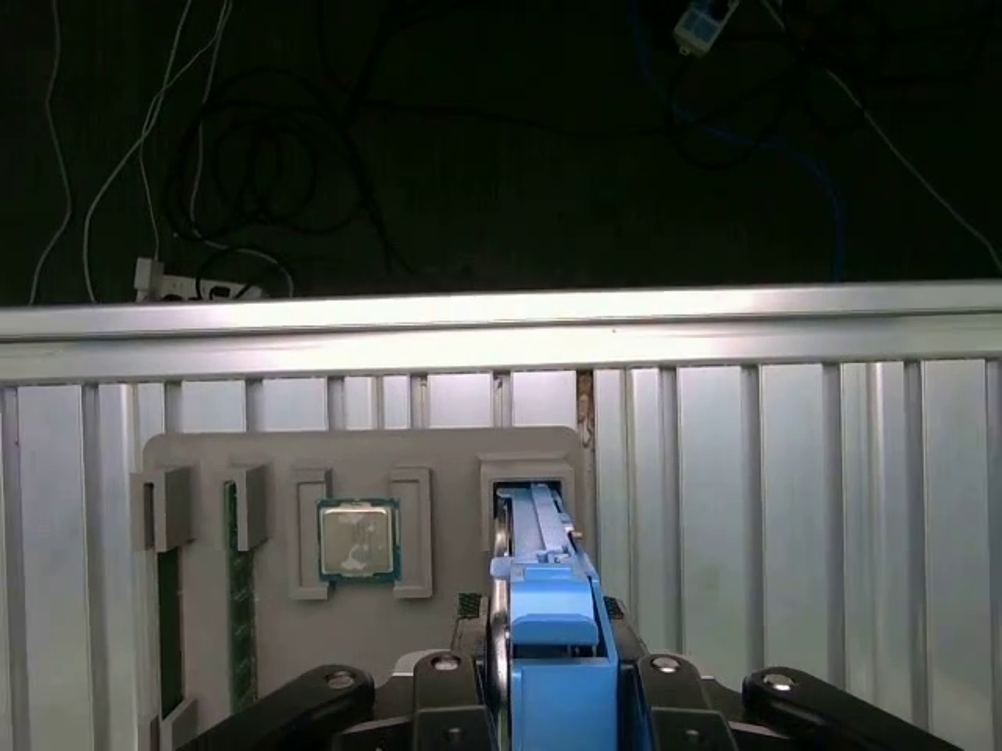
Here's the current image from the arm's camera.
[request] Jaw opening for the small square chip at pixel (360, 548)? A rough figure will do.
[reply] 3cm.
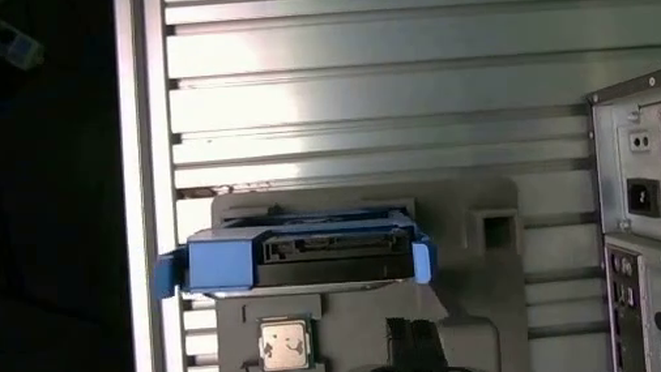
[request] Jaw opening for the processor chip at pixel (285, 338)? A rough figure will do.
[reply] 3cm.
